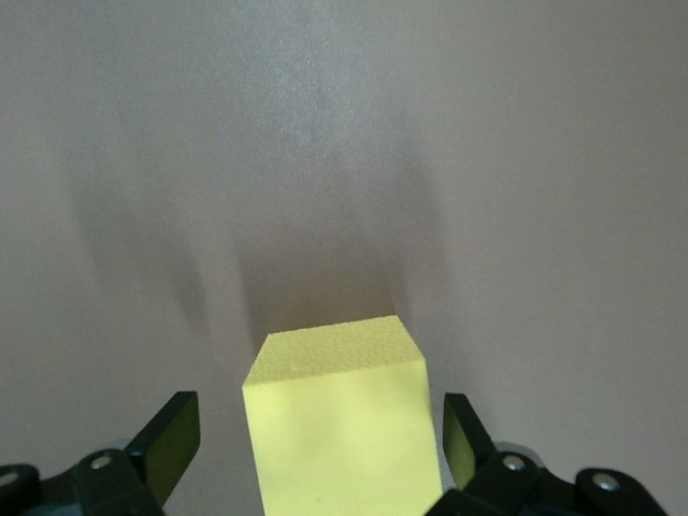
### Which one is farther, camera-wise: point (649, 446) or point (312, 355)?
point (649, 446)

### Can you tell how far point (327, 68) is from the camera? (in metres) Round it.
0.18 meters

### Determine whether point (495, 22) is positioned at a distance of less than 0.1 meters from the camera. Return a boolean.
false

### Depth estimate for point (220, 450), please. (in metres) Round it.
0.20 meters

